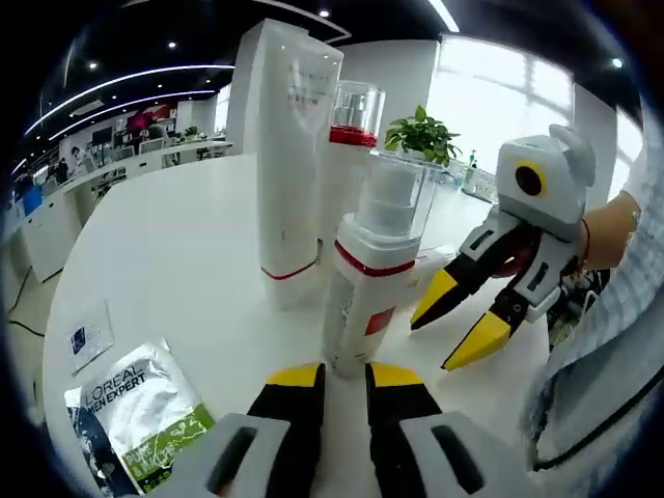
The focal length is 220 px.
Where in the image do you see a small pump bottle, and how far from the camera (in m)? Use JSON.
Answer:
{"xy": [365, 274], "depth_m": 0.081}

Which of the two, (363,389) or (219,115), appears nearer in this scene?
(363,389)

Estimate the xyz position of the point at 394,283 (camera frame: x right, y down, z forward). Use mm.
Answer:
(21, 8, 86)

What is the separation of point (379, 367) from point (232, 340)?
0.098 meters

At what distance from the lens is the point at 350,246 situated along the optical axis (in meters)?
0.081

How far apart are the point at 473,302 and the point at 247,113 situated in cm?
265.2

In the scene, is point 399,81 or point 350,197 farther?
point 399,81

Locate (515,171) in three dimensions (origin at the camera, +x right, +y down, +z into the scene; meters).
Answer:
(0.124, -0.065, 0.111)

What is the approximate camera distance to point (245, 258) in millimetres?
210

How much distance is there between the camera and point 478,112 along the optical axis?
1.583 m

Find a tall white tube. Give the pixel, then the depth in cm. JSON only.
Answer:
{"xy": [291, 166], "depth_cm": 10.6}

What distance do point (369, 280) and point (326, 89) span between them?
0.113 metres

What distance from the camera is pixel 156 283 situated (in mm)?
152

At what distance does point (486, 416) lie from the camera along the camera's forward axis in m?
0.098

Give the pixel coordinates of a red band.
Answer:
[353,136]

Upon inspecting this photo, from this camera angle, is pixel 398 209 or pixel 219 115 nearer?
pixel 398 209

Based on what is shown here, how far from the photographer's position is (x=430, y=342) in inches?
6.09

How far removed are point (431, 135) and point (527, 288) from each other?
3.585 feet

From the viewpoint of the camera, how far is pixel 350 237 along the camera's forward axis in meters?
0.080

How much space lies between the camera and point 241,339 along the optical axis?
0.132 metres
